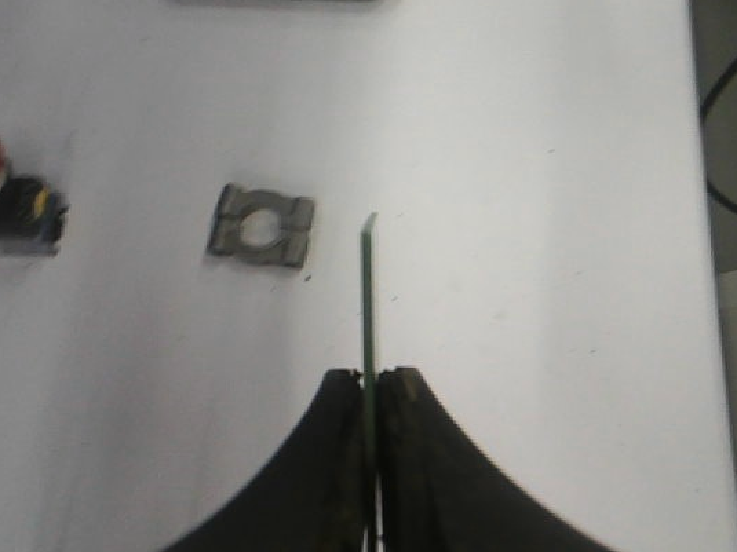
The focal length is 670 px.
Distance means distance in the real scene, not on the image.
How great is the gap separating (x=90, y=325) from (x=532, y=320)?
0.232 metres

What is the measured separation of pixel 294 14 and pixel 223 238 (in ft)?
0.520

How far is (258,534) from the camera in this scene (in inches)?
2.67

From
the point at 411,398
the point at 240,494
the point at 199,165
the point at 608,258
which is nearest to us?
the point at 240,494

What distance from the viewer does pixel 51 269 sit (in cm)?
37.0

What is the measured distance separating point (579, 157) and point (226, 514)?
34.4cm

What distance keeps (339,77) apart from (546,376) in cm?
21.0

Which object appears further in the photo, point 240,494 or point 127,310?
point 127,310

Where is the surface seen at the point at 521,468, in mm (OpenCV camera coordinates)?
(73, 92, 325)

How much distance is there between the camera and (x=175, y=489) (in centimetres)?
33.0

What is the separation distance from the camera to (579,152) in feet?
1.241

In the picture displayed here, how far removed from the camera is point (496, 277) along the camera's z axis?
357 millimetres

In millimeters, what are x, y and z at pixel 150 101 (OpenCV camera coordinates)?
(-130, -105, 404)

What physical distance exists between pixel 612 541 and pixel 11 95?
41.1 centimetres

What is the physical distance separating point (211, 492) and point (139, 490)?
35mm

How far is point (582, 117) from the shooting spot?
38.6cm

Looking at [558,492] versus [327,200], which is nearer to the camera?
[558,492]

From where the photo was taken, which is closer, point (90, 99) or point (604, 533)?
point (604, 533)

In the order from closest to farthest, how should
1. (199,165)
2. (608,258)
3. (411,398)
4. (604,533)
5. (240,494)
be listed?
1. (240,494)
2. (411,398)
3. (604,533)
4. (608,258)
5. (199,165)

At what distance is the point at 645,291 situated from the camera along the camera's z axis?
0.350 metres

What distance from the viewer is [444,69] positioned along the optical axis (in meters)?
0.401

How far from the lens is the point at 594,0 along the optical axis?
412 millimetres

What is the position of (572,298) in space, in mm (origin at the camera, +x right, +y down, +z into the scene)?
(106, 11, 351)
